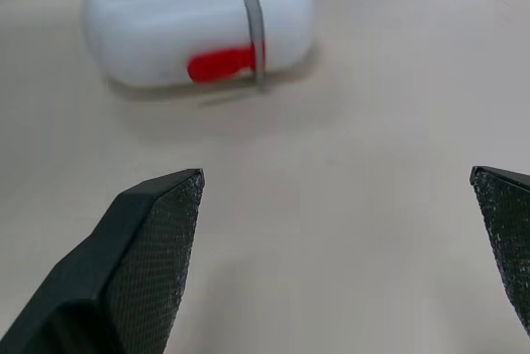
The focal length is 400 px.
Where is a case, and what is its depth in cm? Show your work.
Location: (200, 18)
Edges: (83, 23), (314, 19)
Apparent span = sqrt((314 - 83)^2 + (23 - 19)^2) = 231 px
Actual span ≈ 10.5 cm
Depth = focal length * actual span / apparent span = 400 * 10.5 / 231 = 18.2 cm
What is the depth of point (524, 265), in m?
0.079
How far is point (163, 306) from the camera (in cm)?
7.4
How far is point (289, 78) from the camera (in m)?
0.194
